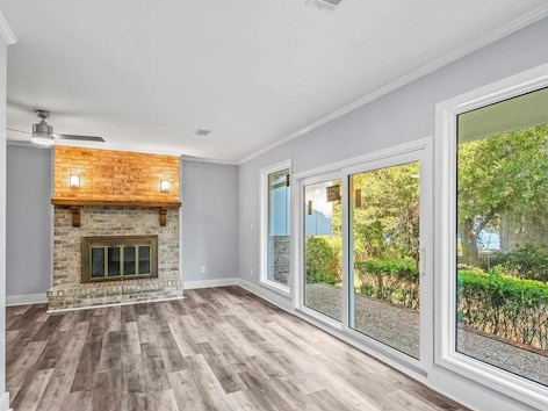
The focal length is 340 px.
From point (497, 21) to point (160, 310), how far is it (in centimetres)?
518

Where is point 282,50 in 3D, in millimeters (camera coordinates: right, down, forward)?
(74, -1161, 2587)

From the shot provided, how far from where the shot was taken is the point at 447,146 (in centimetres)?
258

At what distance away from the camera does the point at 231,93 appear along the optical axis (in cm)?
347

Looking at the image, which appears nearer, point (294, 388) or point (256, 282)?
point (294, 388)

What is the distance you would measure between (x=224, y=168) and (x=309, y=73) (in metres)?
4.39

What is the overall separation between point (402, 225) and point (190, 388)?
233 centimetres

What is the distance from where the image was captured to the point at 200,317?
15.4ft

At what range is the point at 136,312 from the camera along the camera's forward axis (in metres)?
5.06

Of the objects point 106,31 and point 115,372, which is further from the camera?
point 115,372

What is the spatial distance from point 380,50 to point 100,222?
528 centimetres

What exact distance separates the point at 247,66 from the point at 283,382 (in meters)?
2.64

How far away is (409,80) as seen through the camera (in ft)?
9.49

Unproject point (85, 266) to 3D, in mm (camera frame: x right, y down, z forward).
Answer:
(-3085, 1016, 5725)

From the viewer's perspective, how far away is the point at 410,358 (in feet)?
9.28

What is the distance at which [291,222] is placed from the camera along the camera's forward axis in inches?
190

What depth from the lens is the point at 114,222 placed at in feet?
19.8

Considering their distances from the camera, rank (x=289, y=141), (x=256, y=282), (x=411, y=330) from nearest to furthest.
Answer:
(x=411, y=330) → (x=289, y=141) → (x=256, y=282)

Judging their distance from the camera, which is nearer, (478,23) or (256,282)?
(478,23)

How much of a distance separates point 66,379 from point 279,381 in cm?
180

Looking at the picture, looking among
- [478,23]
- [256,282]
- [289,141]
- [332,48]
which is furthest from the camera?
[256,282]

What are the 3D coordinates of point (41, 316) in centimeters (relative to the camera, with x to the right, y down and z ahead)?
(-326, 157, 491)

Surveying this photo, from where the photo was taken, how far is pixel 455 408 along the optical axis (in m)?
2.25
